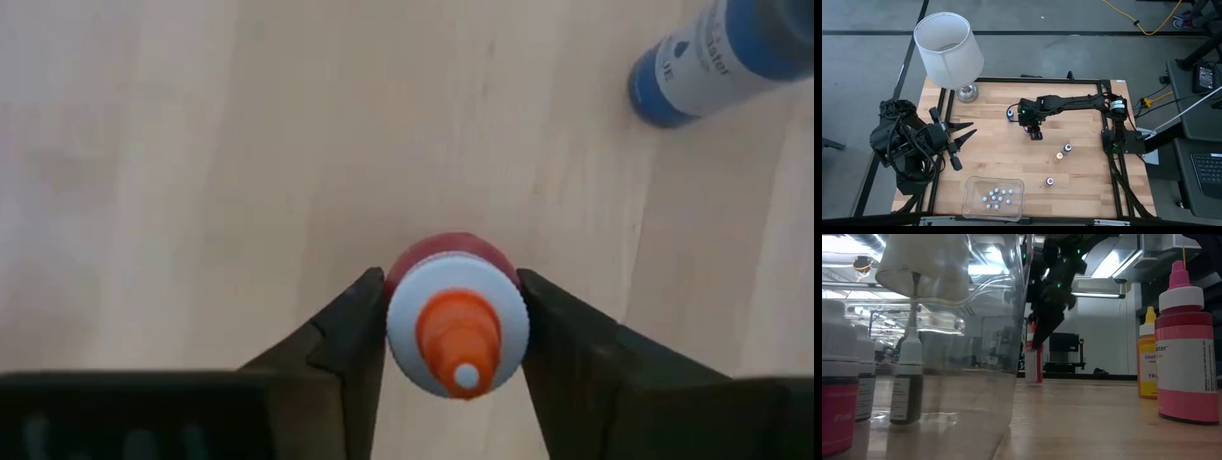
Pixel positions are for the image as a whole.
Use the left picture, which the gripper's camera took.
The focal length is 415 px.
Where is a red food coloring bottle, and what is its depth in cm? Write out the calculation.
Pixel: (454, 261)
Opposite edges: (388, 335), (521, 297)
Apparent size = sqrt((521 - 388)**2 + (335 - 297)**2) = 138 px
Actual size ~ 2.7 cm
Distance from the camera = focal length * actual size / apparent size = 415 * 2.7 / 138 = 8.1 cm
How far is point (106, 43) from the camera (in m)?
0.19
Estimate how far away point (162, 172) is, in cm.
18.9
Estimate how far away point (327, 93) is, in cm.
18.2
